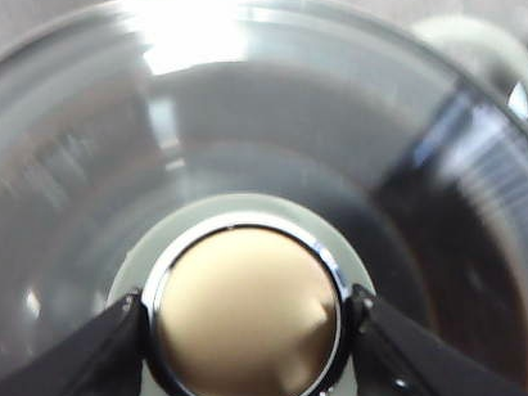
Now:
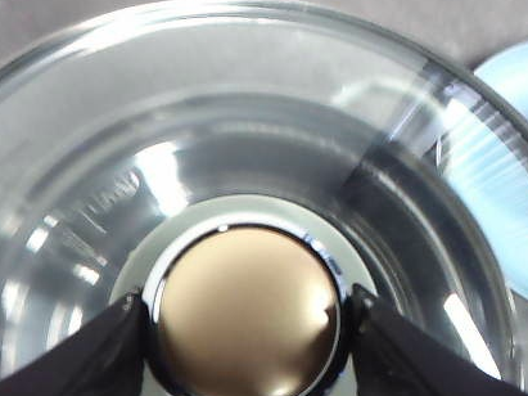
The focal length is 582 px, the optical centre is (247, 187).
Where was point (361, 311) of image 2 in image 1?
on the gripper
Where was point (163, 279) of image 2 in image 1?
moved
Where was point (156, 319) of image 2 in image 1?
moved
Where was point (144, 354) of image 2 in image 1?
on the gripper
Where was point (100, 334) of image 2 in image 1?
on the gripper
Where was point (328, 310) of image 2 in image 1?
moved
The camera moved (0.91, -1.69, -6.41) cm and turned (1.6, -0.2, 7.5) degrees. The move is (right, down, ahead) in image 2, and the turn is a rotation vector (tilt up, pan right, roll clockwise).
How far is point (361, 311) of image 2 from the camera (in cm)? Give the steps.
In image 1: it moves with the camera, so can't triangulate
Depth ≈ 11.5 cm
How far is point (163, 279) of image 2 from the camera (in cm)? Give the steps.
In image 1: it moved, so can't triangulate
Depth ≈ 11.7 cm
